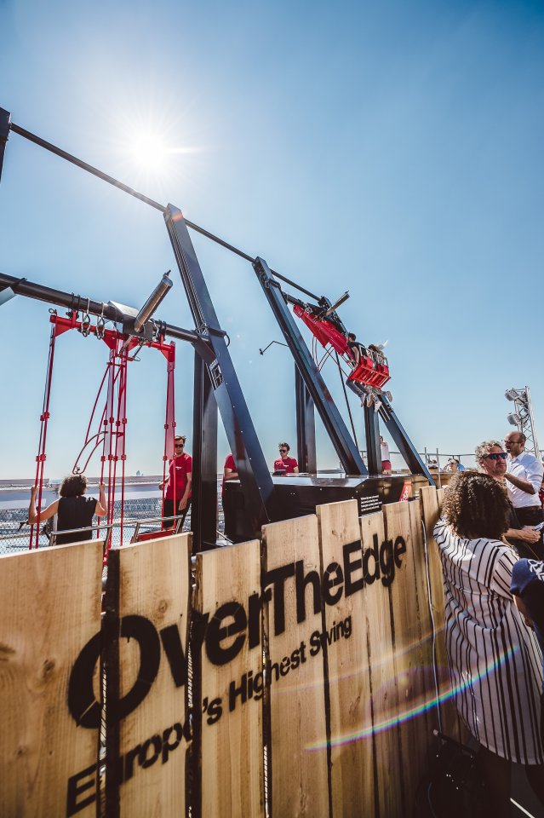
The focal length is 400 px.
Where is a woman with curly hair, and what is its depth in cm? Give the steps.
Pixel: (71, 509)
Edges: (29, 521), (105, 499)
Apparent size = sqrt((105 - 29)^2 + (521 - 499)^2) = 79 px
Real size ≈ 67.9 cm
Distance from the camera = focal length * real size / apparent size = 400 * 67.9 / 79 = 343.8 cm
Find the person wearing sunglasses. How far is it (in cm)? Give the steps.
Pixel: (178, 484)
Edges: (172, 527), (183, 434)
Apparent size = sqrt((183 - 172)^2 + (527 - 434)^2) = 94 px
Real size ≈ 95.2 cm
Distance from the camera = focal length * real size / apparent size = 400 * 95.2 / 94 = 405.1 cm
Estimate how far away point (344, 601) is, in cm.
167.4
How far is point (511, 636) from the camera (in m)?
1.70
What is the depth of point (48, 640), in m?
1.13
